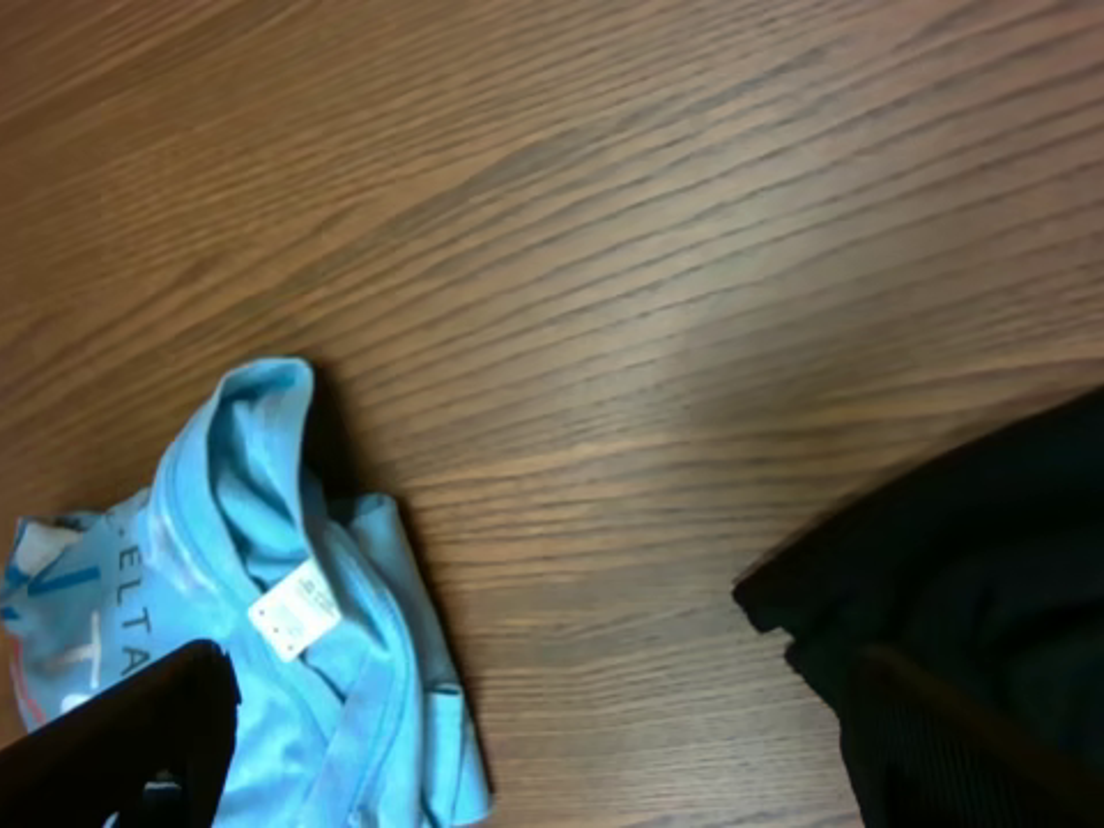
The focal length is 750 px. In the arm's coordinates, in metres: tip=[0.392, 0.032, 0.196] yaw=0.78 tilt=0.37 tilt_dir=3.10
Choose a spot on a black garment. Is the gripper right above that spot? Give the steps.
Black garment: pixel (1056, 564)
Where the gripper would land: (674, 421)
Error right in the picture ≈ 0.130 m
Error up in the picture ≈ -0.040 m
Picture right, in the arm's axes = (cos(yaw), sin(yaw)) = (cos(0.78), sin(0.78)) = (0.711, 0.703)
Picture up, in the arm's axes = (-sin(yaw), cos(yaw)) = (-0.703, 0.711)
Move = error right * picture right + error up * picture up = 0.130 * (0.711, 0.703) + (-0.040) * (-0.703, 0.711) = (0.121, 0.063) m
Goal = tip + move = (0.392, 0.032) + (0.121, 0.063) = (0.513, 0.095) m
Distance to move = sqrt(0.121^2 + 0.063^2) = 0.136 m
Lined up (within 0.02 m)? 0.136 >= 0.02, so no
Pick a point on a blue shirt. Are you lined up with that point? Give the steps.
Blue shirt: pixel (136, 578)
Where the gripper would land: (674, 421)
Error right in the picture ≈ -0.217 m
Error up in the picture ≈ -0.072 m
Picture right, in the arm's axes = (cos(yaw), sin(yaw)) = (cos(0.78), sin(0.78)) = (0.711, 0.703)
Picture up, in the arm's axes = (-sin(yaw), cos(yaw)) = (-0.703, 0.711)
Move = error right * picture right + error up * picture up = -0.217 * (0.711, 0.703) + (-0.072) * (-0.703, 0.711) = (-0.104, -0.204) m
Goal = tip + move = (0.392, 0.032) + (-0.104, -0.204) = (0.288, -0.172) m
Distance to move = sqrt((-0.104)^2 + (-0.204)^2) = 0.229 m
Lined up (within 0.02 m)? 0.229 >= 0.02, so no
